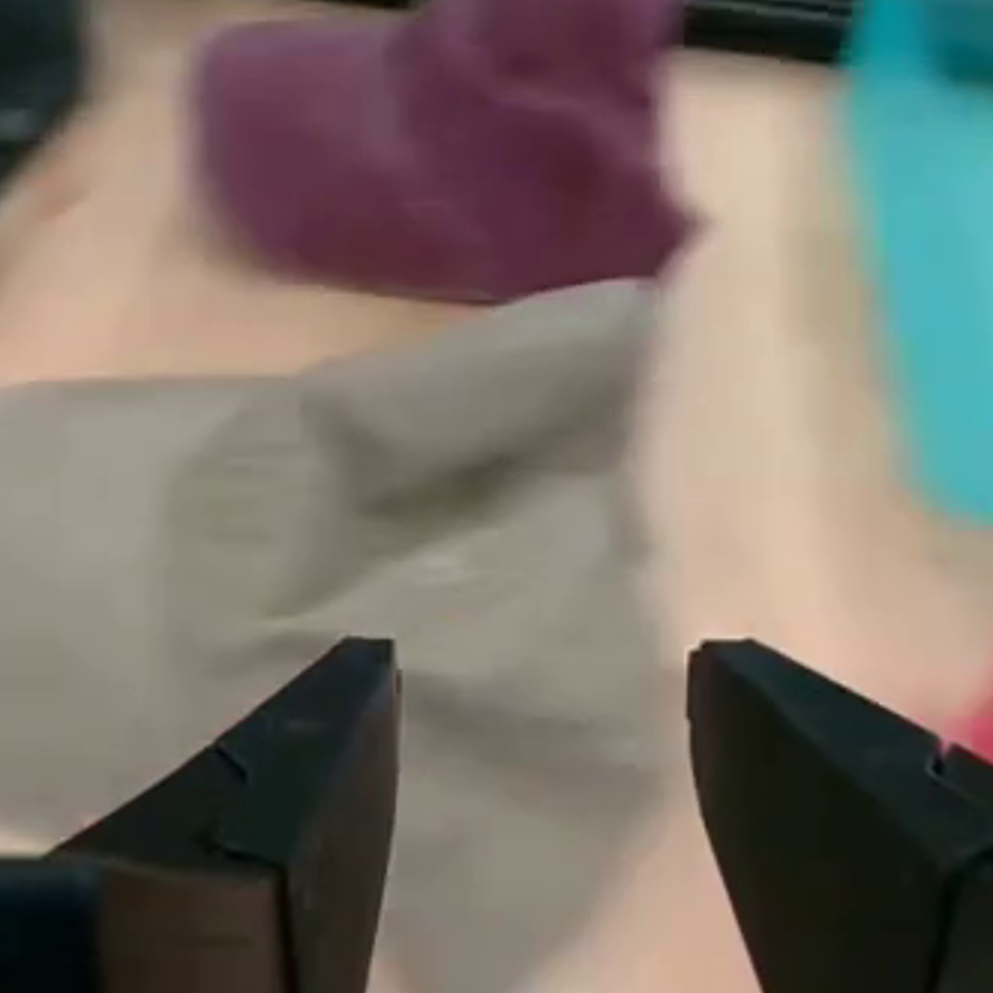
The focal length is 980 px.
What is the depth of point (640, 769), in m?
0.25
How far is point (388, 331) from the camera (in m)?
0.33
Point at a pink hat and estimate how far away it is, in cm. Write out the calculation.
Location: (427, 148)
Edge pixels: (203, 140), (655, 117)
Size in pixels = √((655 − 203)² + (140 − 117)²) = 453 px
Actual size ≈ 15.1 cm
Distance from the camera = focal length × actual size ÷ size in pixels = 980 × 15.1 ÷ 453 = 32.7 cm
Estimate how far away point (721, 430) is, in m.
0.32
